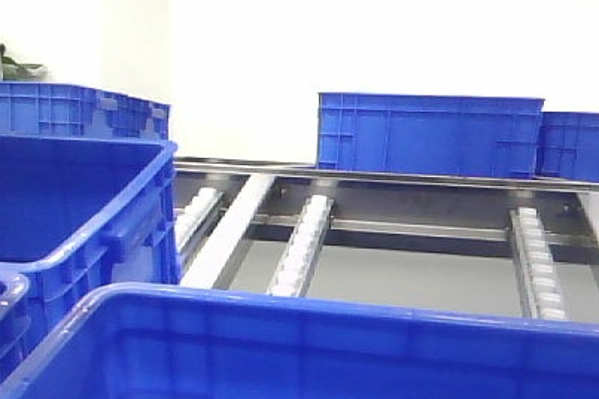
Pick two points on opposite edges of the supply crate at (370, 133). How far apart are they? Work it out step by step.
Actual span ~ 41.4 cm
Edge pixels: (320, 129), (537, 138)
Span in the image = sqrt((537 - 320)**2 + (138 - 129)**2) = 217 px
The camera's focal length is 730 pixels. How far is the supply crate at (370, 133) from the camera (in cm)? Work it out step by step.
Distance from the camera = focal length * actual span / span in the image = 730 * 41.4 / 217 = 139.3 cm
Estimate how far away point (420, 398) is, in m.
0.481
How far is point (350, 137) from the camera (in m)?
1.478
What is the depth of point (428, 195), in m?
1.107
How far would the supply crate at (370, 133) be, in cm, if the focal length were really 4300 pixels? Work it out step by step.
Distance from the camera = focal length * actual span / span in the image = 4300 * 41.4 / 217 = 820.4 cm
